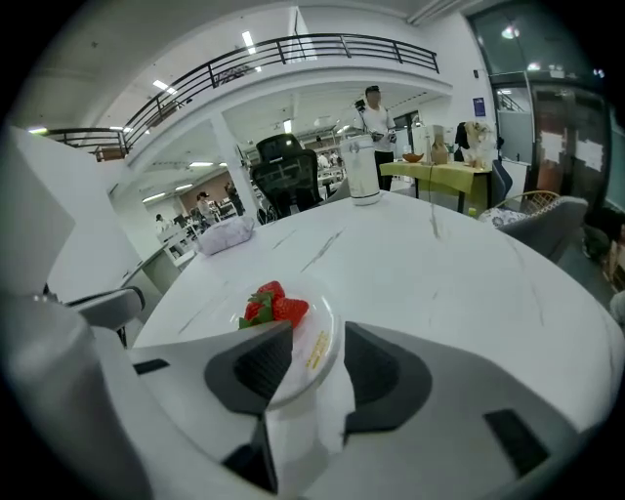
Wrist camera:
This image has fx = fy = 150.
Along the depth axis, pixel (275, 117) lies beyond pixel (383, 296) by 2.86 m.
Pixel (363, 265) is at a depth of 0.21 m.
Comparing pixel (234, 169) with pixel (373, 238), the object at greater depth is pixel (234, 169).
Pixel (277, 117) sits 3.06 m from the camera.
In this image, the depth of pixel (264, 222) is roughly 2.83 m.
The straight-line distance between pixel (264, 222) and pixel (363, 265) is 2.90 m.
The estimated distance from pixel (234, 169) to pixel (277, 117) is 2.14 m.
